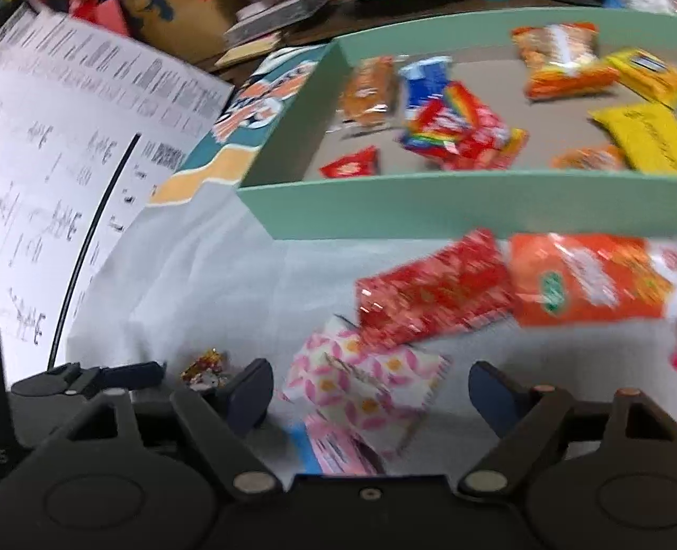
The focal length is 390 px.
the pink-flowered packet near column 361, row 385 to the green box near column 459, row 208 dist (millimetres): 112
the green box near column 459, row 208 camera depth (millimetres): 210
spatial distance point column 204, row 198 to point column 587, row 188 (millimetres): 333
